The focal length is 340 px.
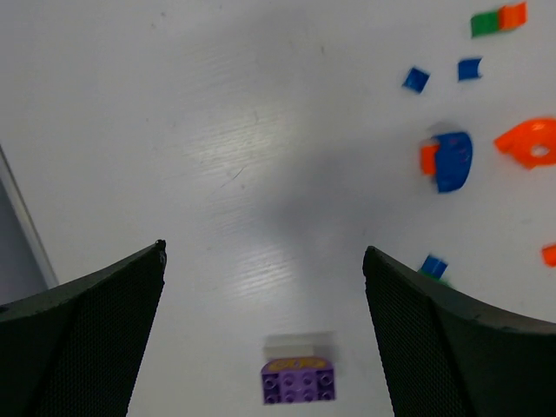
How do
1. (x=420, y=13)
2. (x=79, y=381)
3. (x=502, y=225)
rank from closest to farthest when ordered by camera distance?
(x=79, y=381), (x=420, y=13), (x=502, y=225)

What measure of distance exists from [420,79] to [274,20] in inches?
5.12

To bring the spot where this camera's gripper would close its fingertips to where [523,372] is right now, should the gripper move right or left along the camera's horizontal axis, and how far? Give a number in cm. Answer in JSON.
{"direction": "right", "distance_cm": 4.6}

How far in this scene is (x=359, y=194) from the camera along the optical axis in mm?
300

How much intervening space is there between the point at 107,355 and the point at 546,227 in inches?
13.95

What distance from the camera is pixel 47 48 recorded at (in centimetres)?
28.8

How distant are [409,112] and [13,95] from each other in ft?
1.13

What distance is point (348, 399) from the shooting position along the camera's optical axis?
333 mm

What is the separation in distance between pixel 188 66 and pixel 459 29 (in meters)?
0.23

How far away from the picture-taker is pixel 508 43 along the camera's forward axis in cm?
27.7

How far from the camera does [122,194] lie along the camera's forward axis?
1.006 ft

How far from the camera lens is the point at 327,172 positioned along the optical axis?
0.979 ft

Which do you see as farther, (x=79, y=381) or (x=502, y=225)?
(x=502, y=225)

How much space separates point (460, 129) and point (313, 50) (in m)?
0.14

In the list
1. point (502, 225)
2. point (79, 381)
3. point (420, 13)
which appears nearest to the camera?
point (79, 381)

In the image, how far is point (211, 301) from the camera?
321mm

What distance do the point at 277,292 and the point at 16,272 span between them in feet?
0.82

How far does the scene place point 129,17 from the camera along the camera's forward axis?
282 mm

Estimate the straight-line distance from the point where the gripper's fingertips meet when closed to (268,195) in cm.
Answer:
15.7

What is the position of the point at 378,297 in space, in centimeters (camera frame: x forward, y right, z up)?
(12.7, 3.8, -3.3)

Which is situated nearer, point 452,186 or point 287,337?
point 452,186

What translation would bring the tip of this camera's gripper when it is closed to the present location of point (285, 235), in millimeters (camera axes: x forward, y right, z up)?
(159, 14, -5)

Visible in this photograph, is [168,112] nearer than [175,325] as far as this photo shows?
Yes

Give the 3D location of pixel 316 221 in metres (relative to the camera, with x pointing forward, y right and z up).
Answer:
(0.306, 0.036, -0.010)

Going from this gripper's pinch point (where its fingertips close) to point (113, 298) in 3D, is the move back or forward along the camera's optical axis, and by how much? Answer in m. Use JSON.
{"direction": "back", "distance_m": 0.047}

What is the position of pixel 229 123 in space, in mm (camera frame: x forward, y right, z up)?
(294, -41, 75)

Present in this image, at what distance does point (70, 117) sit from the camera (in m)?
0.30
